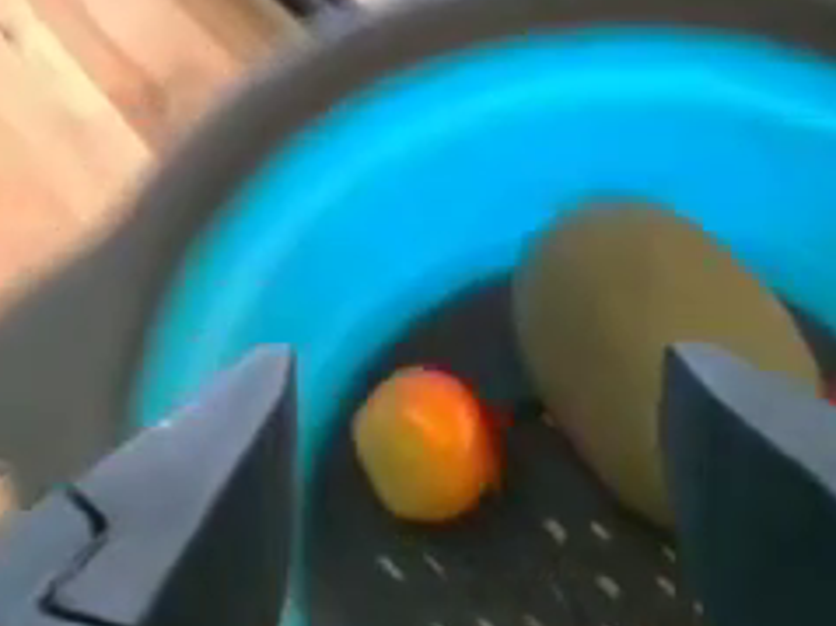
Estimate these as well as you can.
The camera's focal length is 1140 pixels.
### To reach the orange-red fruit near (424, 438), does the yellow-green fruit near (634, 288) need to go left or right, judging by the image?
left

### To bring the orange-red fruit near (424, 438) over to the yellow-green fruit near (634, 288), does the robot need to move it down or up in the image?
up

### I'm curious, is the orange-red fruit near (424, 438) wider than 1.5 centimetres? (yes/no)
Yes.

